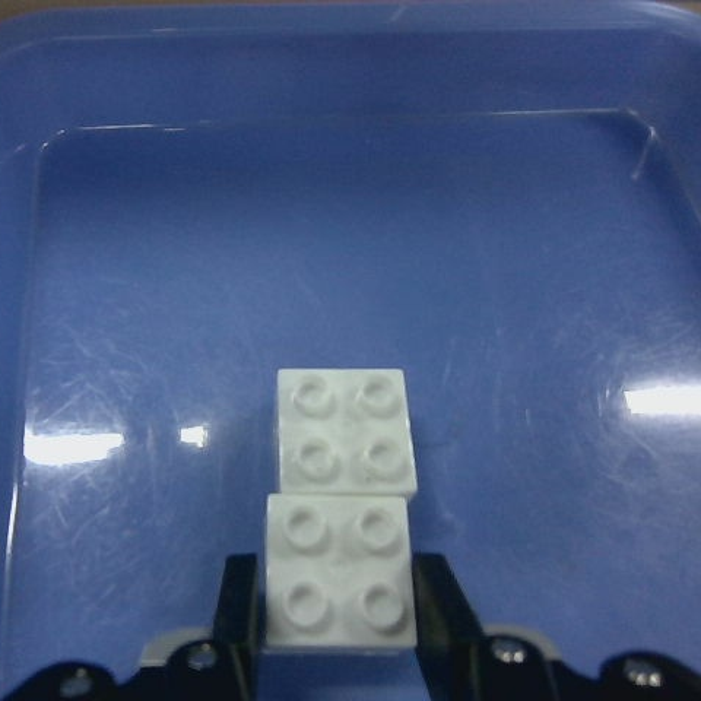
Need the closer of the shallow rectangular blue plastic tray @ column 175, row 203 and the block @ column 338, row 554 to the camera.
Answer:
The block
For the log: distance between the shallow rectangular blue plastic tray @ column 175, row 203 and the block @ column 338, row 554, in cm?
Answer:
12.6 centimeters
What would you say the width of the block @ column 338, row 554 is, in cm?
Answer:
3.1 centimeters
